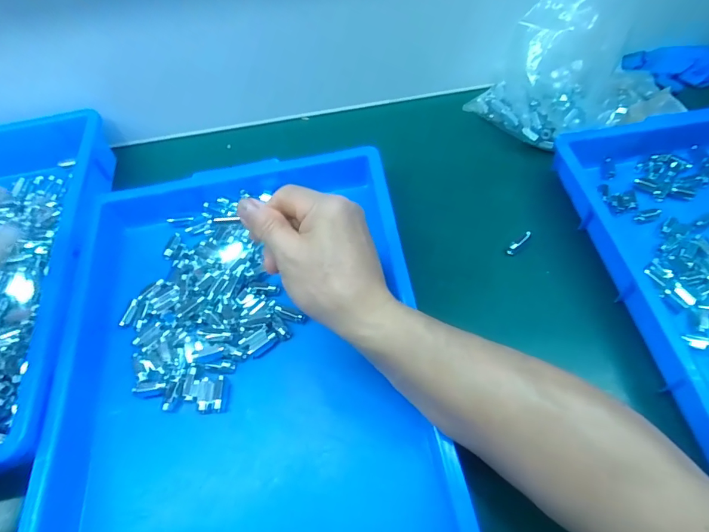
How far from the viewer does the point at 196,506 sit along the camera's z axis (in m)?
0.33

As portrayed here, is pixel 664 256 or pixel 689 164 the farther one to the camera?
pixel 689 164

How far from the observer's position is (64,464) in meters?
0.32

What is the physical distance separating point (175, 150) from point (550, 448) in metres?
0.52

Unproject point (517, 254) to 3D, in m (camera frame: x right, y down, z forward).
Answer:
(0.159, -0.011, 0.415)

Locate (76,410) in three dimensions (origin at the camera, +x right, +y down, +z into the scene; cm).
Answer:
(-21.1, 11.0, 34.7)

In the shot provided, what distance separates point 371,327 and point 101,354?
9.86 inches

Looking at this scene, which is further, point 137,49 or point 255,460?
point 137,49

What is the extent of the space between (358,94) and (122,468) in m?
0.46

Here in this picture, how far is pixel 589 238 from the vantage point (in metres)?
0.41

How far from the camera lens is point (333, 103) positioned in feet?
1.79

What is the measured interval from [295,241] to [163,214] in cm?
23.1

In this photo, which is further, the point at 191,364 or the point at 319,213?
the point at 191,364

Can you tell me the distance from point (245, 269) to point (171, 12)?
270 mm

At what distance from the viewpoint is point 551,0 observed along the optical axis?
1.315 feet

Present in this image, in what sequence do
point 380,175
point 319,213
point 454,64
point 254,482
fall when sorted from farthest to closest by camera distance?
point 454,64 → point 380,175 → point 254,482 → point 319,213

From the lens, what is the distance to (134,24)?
17.66 inches

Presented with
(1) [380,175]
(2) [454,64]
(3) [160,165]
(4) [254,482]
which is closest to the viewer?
(4) [254,482]

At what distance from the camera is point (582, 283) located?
387mm

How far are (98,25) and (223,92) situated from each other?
5.05 inches

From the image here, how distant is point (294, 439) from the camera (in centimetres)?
34.3

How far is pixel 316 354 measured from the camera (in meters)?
0.38

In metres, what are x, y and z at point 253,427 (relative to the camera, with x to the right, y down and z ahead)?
(-0.080, 0.128, 0.353)
